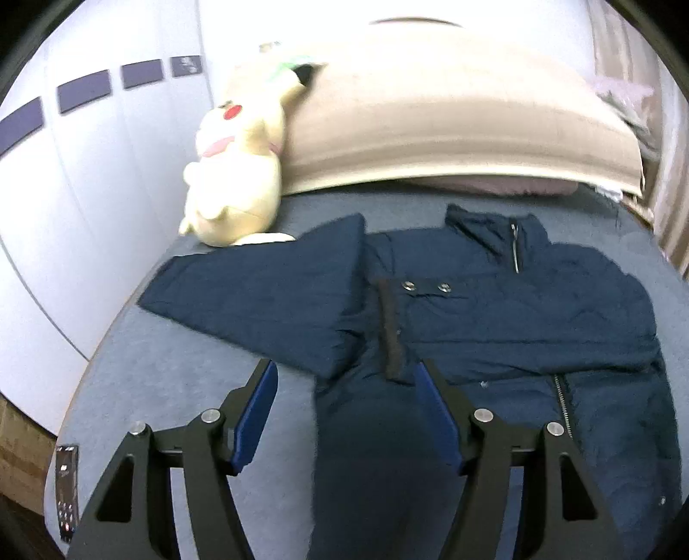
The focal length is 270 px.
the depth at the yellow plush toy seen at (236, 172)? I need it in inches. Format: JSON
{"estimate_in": 13.2}
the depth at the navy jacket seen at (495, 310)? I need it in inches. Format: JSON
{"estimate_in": 10.0}
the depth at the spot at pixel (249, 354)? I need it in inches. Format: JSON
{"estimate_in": 10.1}
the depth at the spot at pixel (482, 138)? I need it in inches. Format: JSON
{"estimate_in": 15.2}
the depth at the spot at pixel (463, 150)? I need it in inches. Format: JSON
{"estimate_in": 16.3}
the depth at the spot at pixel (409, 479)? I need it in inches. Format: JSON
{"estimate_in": 6.0}
